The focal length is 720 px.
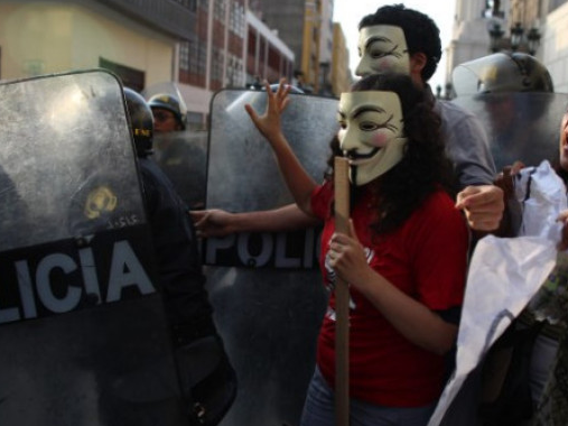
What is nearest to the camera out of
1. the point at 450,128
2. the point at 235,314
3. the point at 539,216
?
the point at 539,216

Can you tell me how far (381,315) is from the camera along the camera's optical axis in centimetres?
197

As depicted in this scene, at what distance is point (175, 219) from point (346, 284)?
0.69m

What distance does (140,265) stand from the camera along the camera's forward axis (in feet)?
6.24

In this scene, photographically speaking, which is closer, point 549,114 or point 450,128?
point 450,128

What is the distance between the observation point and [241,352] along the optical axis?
294 centimetres

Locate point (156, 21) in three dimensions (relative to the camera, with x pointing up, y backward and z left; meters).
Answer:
(6.45, -24.43, 4.29)

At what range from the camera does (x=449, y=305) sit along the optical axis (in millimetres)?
1817

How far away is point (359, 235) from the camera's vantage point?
80.9 inches

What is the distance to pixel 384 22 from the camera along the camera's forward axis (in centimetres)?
270

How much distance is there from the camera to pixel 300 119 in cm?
288

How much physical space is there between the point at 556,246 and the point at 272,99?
1.30 meters

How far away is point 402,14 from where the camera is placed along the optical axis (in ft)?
8.88

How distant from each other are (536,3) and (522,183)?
40207 millimetres

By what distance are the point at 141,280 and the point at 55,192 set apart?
318 mm

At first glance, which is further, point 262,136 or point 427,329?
point 262,136

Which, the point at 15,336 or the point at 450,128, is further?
the point at 450,128

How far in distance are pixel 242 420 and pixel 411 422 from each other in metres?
1.15

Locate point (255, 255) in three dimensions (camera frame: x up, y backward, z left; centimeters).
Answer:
(-17, -287, 11)

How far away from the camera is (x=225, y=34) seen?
39824 millimetres

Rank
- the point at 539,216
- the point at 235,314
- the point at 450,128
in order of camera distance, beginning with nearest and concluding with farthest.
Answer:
1. the point at 539,216
2. the point at 450,128
3. the point at 235,314

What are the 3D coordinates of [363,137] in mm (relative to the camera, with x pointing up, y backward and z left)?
(217, -2035, -228)

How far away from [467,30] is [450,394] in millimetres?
67031
